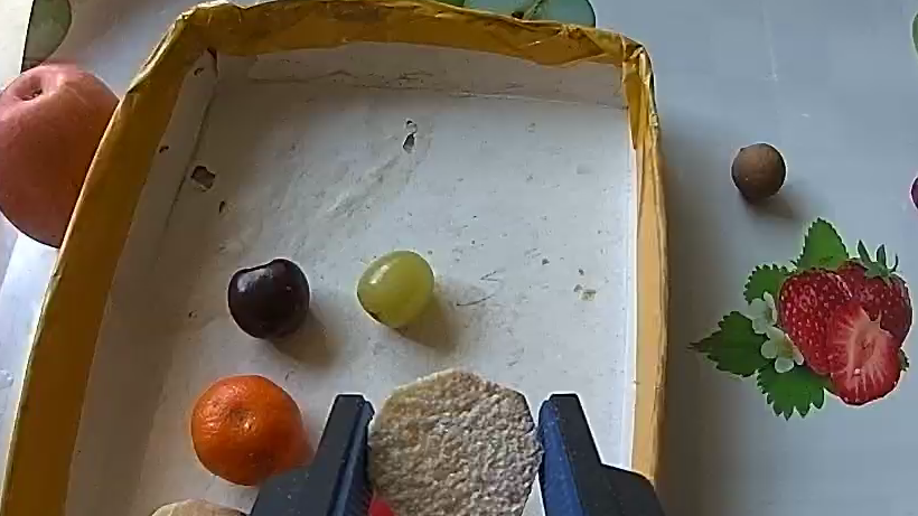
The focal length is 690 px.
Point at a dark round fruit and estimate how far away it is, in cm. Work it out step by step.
Position in the image: (267, 299)
Opposite edges: (259, 266), (280, 336)
Size in the image = √((280 - 259)² + (336 - 266)²) = 73 px
Actual size ≈ 2.5 cm
Depth = focal length × actual size / size in the image = 690 × 2.5 / 73 = 23.6 cm
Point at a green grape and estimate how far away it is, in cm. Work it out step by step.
Position in the image: (397, 284)
Opposite edges: (369, 314), (424, 259)
Size in the image = √((424 - 369)² + (314 - 259)²) = 78 px
Actual size ≈ 2.6 cm
Depth = focal length × actual size / size in the image = 690 × 2.6 / 78 = 23.0 cm
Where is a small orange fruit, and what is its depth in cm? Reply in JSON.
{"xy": [249, 435], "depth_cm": 19.6}
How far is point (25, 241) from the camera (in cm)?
26.7
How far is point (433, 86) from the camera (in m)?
0.279
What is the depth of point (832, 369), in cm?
22.3
